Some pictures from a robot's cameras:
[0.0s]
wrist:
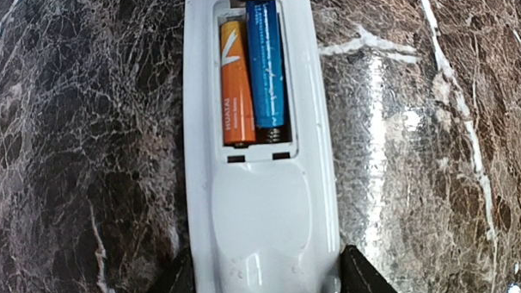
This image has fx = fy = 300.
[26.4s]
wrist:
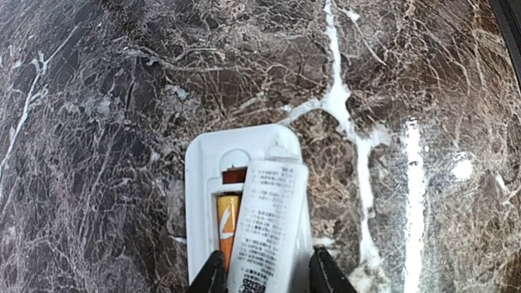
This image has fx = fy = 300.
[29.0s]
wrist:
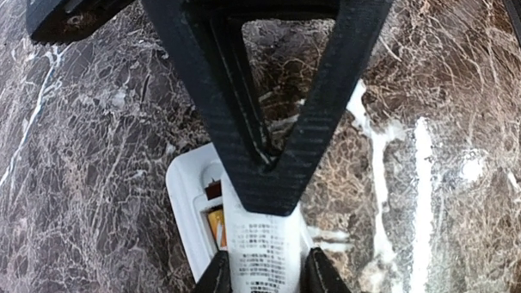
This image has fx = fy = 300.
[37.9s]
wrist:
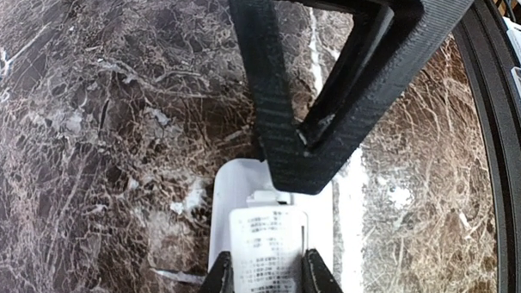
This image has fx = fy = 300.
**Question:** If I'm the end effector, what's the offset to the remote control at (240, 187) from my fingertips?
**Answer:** left 11 millimetres, up 12 millimetres and forward 28 millimetres

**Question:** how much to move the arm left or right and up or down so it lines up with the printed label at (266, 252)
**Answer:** left 1 millimetre and up 7 millimetres

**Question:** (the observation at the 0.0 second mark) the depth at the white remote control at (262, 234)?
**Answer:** approximately 81 millimetres

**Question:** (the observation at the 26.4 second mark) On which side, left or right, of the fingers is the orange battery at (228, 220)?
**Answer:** left

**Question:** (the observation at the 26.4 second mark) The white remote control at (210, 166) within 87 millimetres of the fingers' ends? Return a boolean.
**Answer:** true

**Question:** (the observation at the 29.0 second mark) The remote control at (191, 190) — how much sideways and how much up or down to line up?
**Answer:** left 31 millimetres and up 10 millimetres

